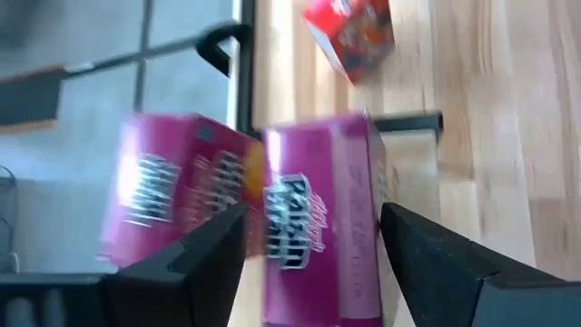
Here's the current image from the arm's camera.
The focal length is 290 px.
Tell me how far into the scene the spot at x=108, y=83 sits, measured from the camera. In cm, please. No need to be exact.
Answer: 195 cm
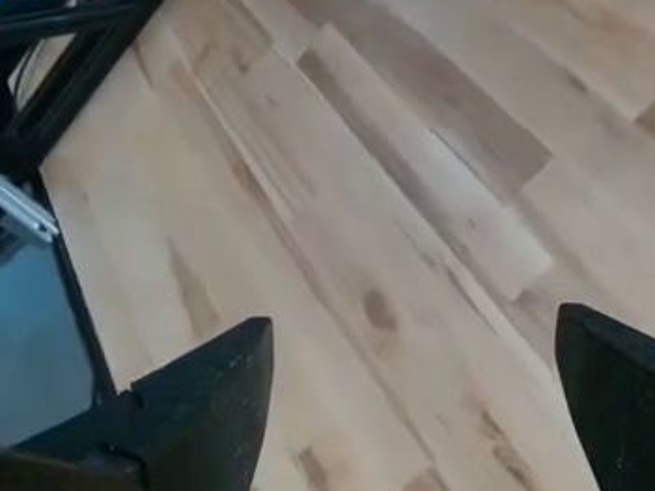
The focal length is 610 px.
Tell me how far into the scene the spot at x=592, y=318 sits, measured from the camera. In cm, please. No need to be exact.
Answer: 10 cm
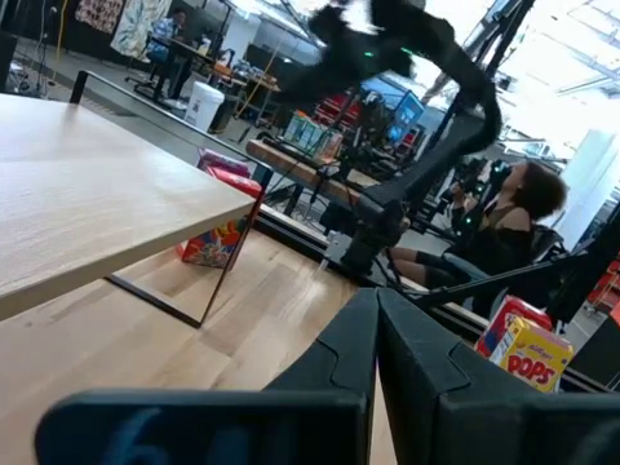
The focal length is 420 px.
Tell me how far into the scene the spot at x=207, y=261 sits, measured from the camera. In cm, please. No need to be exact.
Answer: 56 cm
